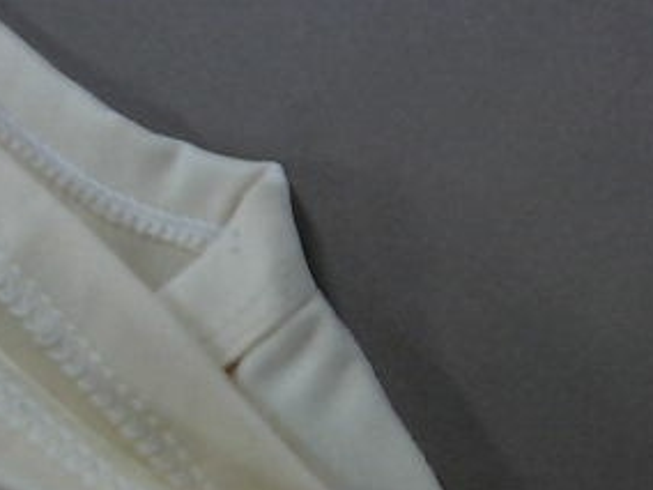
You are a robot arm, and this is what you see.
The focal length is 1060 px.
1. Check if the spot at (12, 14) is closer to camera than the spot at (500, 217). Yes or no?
No
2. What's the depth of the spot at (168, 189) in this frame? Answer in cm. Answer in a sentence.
Along the camera's viewing axis, the spot at (168, 189) is 17.7 centimetres out.
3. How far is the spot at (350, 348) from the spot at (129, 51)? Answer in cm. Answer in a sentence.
The segment joining the spot at (350, 348) and the spot at (129, 51) has a length of 6.1 centimetres.
